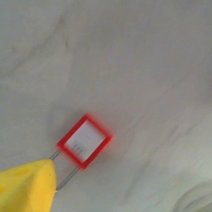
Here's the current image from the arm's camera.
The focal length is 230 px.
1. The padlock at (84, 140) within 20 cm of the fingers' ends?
Yes.
